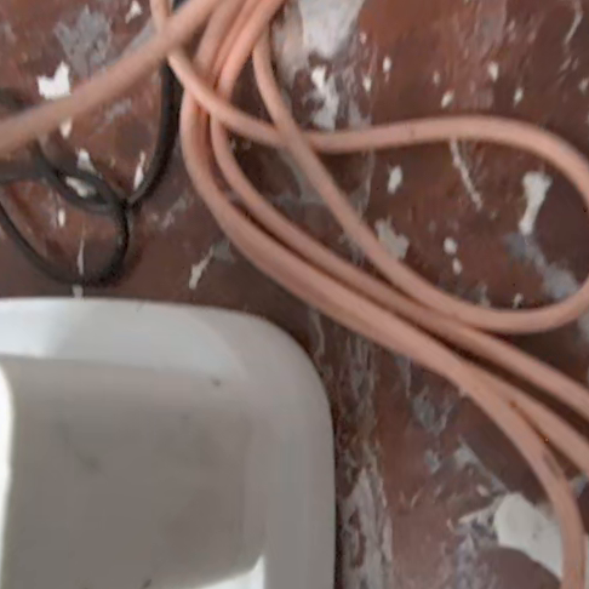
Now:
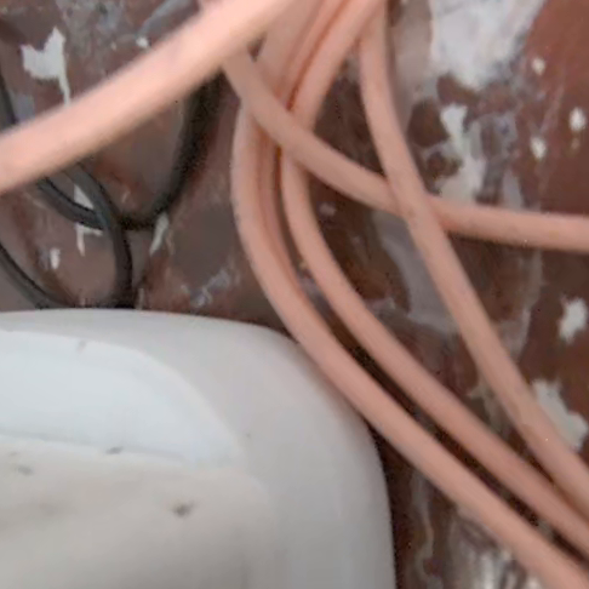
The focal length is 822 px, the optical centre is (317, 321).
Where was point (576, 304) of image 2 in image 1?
[395, 170]
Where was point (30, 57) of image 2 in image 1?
[44, 85]
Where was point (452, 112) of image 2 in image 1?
[318, 72]
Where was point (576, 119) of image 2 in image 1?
[386, 64]
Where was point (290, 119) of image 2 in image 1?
[215, 95]
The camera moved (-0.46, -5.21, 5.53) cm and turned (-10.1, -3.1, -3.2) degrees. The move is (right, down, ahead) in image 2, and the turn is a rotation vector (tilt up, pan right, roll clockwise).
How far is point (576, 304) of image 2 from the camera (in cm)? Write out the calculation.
Match in image 1: (395, 170)
Lens distortion: small, but non-square pixels can throw off triangulation
Estimated depth ≈ 9.6 cm
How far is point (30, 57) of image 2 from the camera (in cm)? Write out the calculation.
Match in image 1: (44, 85)
Lens distortion: small, but non-square pixels can throw off triangulation
Estimated depth ≈ 14.0 cm
